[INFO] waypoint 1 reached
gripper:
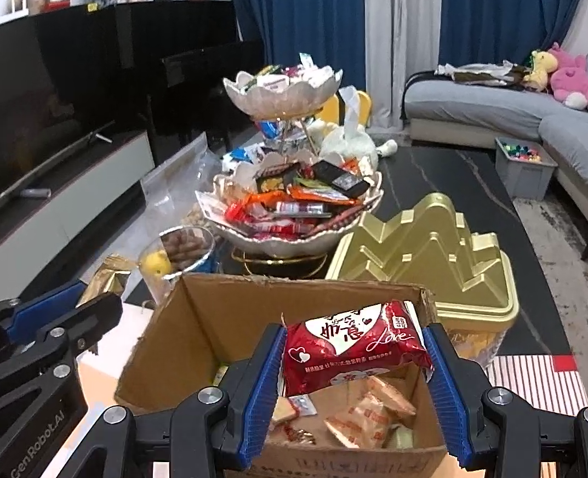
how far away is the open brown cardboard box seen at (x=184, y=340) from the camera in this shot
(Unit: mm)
Its depth is about 315 millimetres.
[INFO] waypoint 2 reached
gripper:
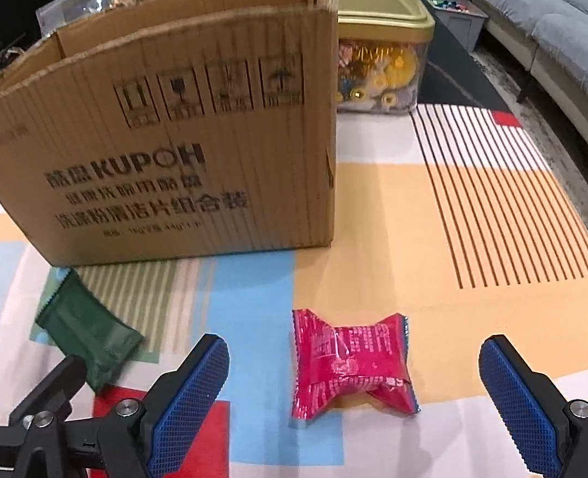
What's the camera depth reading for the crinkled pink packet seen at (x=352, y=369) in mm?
Close to 144 millimetres.
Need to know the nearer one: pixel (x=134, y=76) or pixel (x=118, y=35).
That would be pixel (x=134, y=76).
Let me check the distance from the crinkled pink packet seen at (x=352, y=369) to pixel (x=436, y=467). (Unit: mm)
Straight line: 77 millimetres.
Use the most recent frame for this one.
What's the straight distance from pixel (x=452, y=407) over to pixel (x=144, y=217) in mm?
Just about 206 millimetres.
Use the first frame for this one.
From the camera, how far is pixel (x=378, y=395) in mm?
291 millimetres from the camera.
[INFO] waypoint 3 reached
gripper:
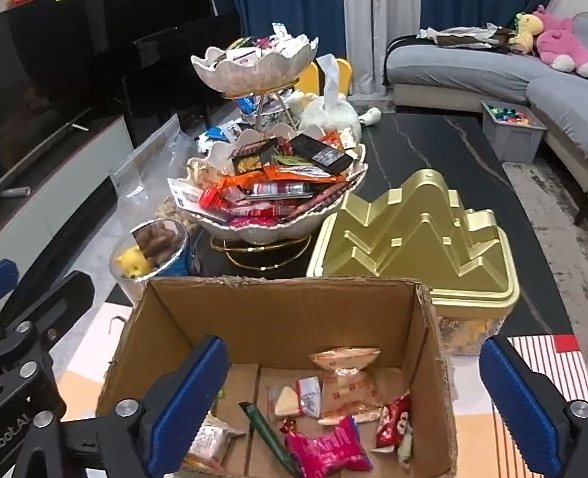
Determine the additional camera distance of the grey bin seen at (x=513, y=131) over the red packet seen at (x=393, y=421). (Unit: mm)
Close to 977 millimetres.
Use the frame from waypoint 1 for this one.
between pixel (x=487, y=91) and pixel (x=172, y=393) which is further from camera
The farther one is pixel (x=487, y=91).
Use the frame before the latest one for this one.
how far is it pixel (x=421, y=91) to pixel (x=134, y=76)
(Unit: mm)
Approximately 320 millimetres.
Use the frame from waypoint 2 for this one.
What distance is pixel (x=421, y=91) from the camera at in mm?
I'd estimate 338 millimetres.
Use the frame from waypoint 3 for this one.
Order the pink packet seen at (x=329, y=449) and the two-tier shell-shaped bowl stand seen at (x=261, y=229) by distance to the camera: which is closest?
The pink packet, it seems.
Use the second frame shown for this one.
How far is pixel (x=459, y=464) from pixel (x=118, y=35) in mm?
Just about 380 millimetres.
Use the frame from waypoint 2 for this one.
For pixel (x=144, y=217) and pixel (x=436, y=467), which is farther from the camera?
It's pixel (x=144, y=217).
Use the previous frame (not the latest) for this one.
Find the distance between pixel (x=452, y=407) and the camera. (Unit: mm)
It's about 154 millimetres away.
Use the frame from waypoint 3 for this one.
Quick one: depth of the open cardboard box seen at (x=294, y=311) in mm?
Somewhere near 279 millimetres.
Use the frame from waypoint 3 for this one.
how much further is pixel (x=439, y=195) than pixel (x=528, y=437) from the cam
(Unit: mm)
196 millimetres behind.
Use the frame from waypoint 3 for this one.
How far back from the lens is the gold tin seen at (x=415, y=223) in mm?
Roughly 272 millimetres from the viewpoint.
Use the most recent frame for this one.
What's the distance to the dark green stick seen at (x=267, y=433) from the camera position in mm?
The camera is 262 millimetres from the dark green stick seen at (x=267, y=433).
